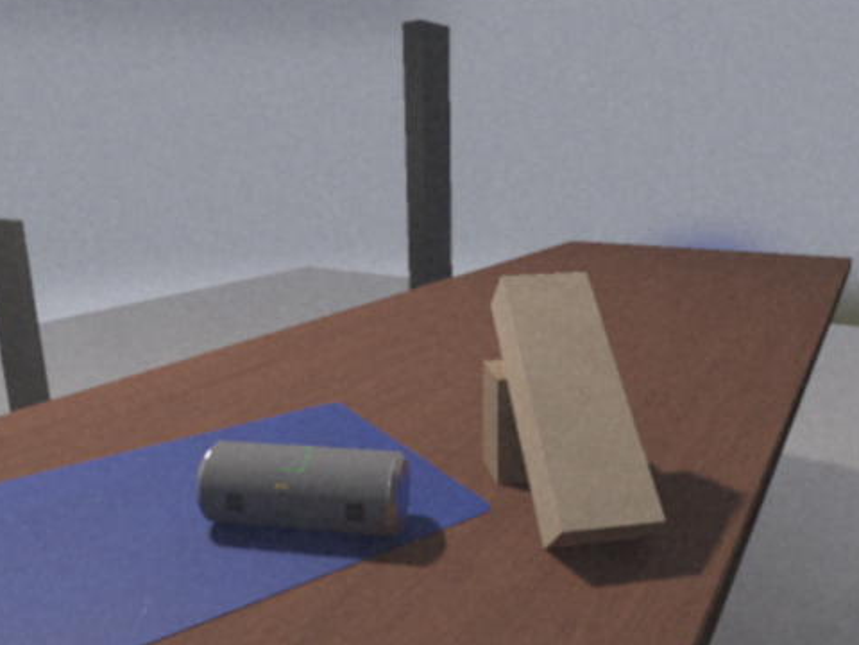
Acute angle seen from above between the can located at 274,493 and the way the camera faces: 80°
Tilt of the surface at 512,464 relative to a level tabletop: 90°
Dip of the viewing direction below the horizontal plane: 15°
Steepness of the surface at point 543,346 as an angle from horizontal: 44°
